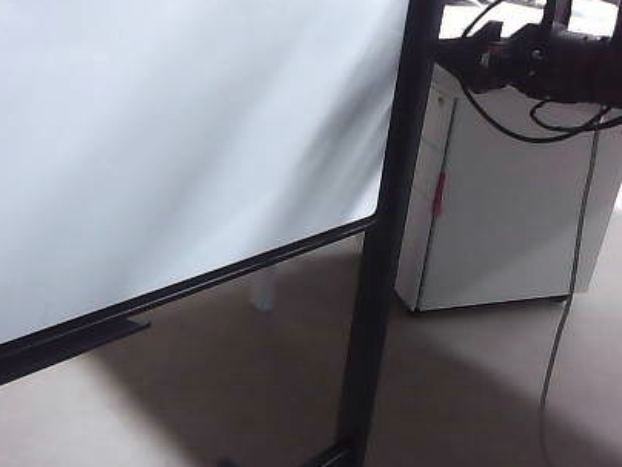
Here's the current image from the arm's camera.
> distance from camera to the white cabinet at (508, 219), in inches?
The white cabinet at (508, 219) lies at roughly 78.3 inches from the camera.
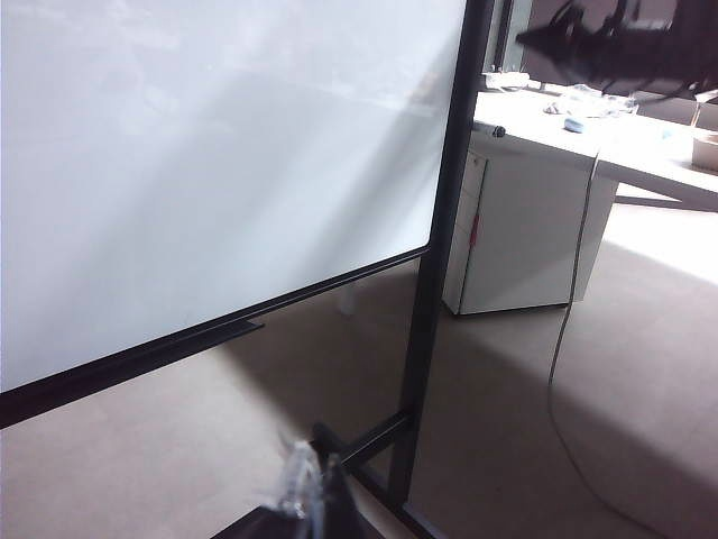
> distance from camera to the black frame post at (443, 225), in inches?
The black frame post at (443, 225) lies at roughly 30.0 inches from the camera.
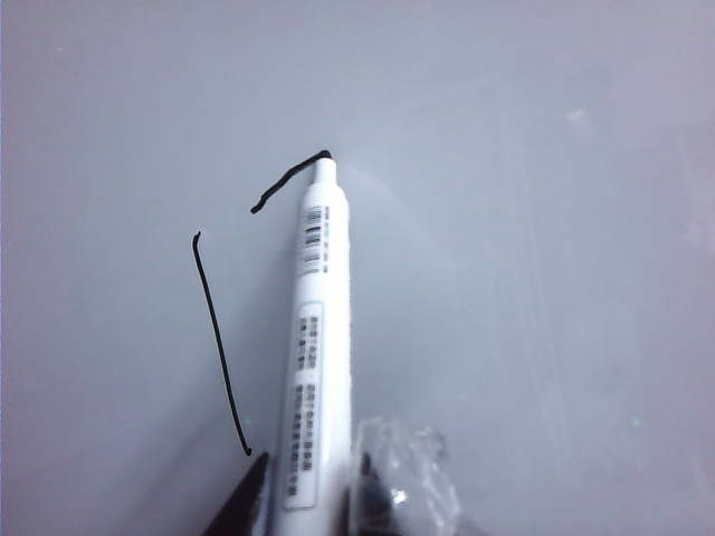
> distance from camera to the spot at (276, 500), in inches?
The spot at (276, 500) lies at roughly 3.3 inches from the camera.
